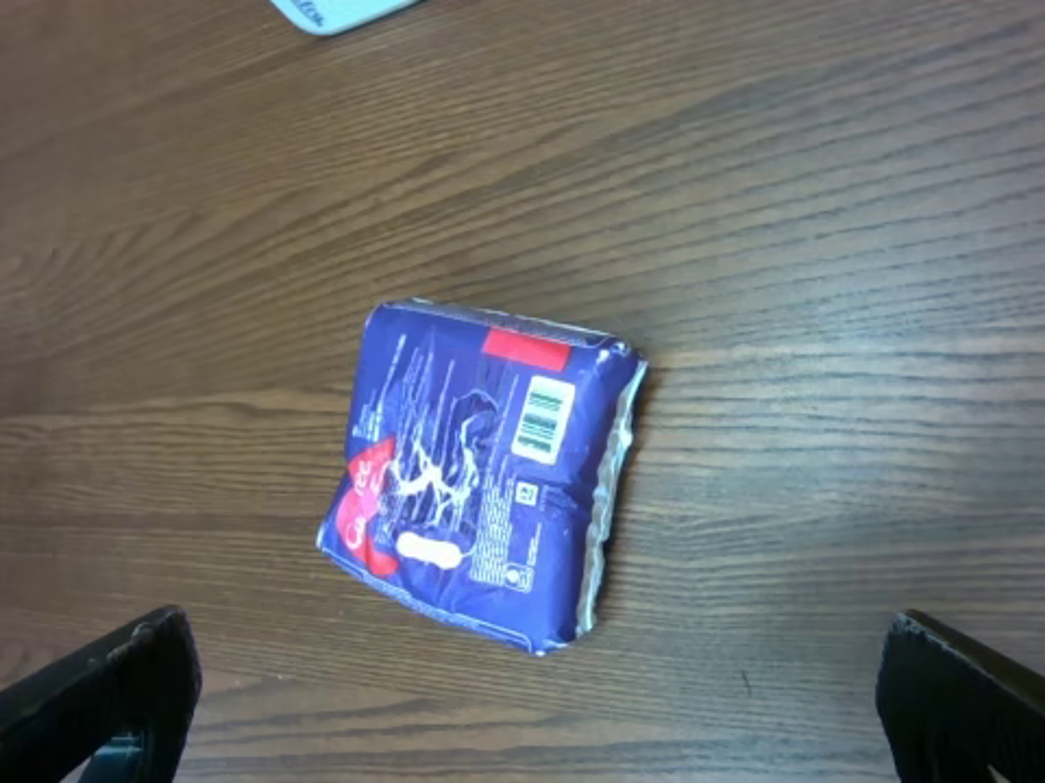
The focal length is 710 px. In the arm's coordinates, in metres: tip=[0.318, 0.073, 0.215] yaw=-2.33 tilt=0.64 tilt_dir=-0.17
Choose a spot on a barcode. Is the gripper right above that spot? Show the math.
Barcode: pixel (547, 405)
Spot straight below the gripper: (739, 516)
Error right in the picture ≈ -0.067 m
Error up in the picture ≈ 0.046 m
Picture right, in the arm's axes = (cos(yaw), sin(yaw)) = (cos(-2.33), sin(-2.33)) = (-0.688, -0.725)
Picture up, in the arm's axes = (-sin(yaw), cos(yaw)) = (0.725, -0.688)
Move = error right × picture right + error up × picture up = -0.067 × (-0.688, -0.725) + 0.046 × (0.725, -0.688) = (0.079, 0.017) m
New position = tip + move = (0.318, 0.073) + (0.079, 0.017) = (0.397, 0.090) m
Length of the move = √(0.079² + 0.017²) = 0.081 m
Lined up (within 0.02 m)? 0.081 ≥ 0.02, so no
